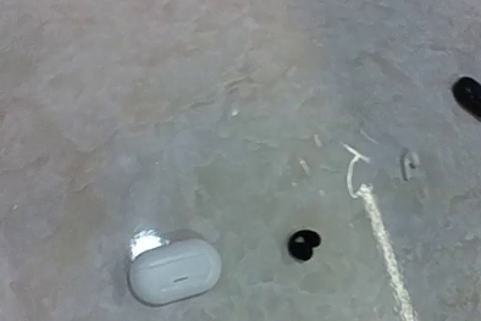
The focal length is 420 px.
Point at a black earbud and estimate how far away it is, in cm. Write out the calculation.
Pixel: (302, 245)
Edge pixels: (287, 245), (319, 245)
Apparent size = 319 − 287 = 32 px
Real size ≈ 2.6 cm
Distance from the camera = focal length × real size ÷ apparent size = 420 × 2.6 ÷ 32 = 34.1 cm
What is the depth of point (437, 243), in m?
0.409
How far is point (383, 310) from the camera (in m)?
0.366
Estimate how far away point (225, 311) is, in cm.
30.8
